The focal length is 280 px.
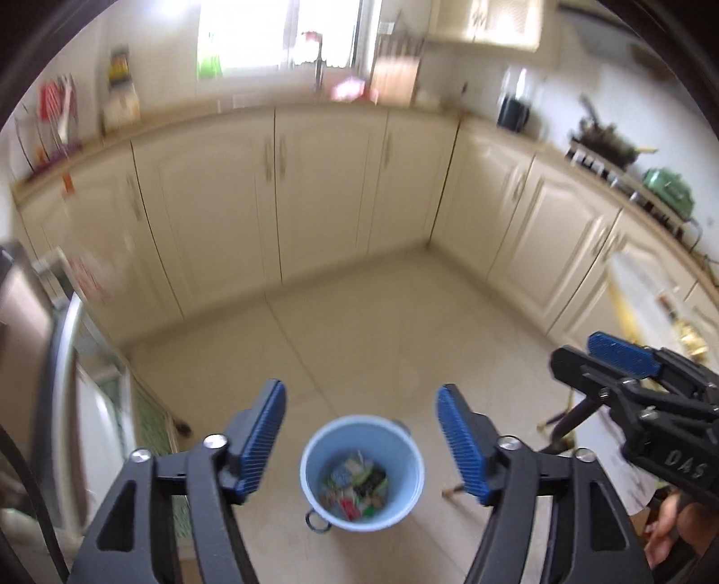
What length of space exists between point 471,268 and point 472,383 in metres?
0.709

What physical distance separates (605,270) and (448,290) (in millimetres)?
821

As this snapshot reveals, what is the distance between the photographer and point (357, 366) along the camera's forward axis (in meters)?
1.076

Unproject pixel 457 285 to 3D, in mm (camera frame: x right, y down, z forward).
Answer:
(523, -126, 1504)

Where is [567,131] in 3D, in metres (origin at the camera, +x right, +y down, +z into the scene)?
(1.180, -1.019, 1.084)

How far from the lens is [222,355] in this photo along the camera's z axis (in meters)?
1.004

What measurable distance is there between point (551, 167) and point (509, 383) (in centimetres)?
93.7

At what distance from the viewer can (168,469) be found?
0.063 metres

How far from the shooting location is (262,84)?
98.7 cm

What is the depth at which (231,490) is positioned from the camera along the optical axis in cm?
6.2

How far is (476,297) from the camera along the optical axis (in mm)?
1457

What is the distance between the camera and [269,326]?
3.740ft

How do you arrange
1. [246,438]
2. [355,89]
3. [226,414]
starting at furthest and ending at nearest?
[355,89] → [226,414] → [246,438]

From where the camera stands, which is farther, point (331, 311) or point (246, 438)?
point (331, 311)

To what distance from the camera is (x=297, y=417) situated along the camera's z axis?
0.896 metres

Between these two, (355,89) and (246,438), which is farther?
(355,89)

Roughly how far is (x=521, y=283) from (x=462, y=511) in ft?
3.470
